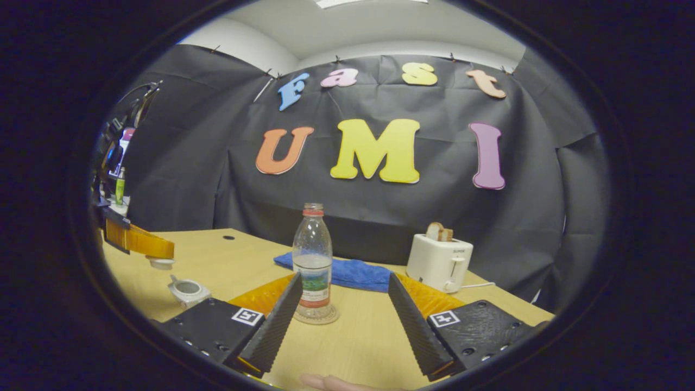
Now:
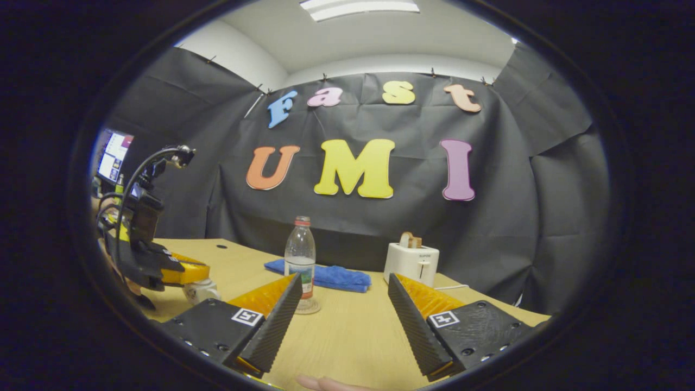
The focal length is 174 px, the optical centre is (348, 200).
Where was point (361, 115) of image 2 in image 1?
[380, 95]
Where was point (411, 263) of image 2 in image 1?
[443, 259]
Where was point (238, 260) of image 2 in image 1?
[245, 252]
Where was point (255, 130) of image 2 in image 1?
[265, 114]
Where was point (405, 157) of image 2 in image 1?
[432, 139]
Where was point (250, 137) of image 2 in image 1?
[259, 120]
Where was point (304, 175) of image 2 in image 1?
[319, 157]
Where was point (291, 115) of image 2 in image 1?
[303, 97]
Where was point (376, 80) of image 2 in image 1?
[394, 62]
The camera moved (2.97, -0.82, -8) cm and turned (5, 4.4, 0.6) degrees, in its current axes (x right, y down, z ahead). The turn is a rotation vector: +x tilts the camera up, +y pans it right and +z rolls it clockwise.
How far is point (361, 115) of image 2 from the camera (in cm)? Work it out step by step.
Match in image 1: (380, 95)
Lens distortion: too large to triangulate
Estimated depth ≈ 89.5 cm
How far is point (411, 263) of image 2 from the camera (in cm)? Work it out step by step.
Match in image 1: (443, 259)
Lens distortion: too large to triangulate
Estimated depth ≈ 43.8 cm
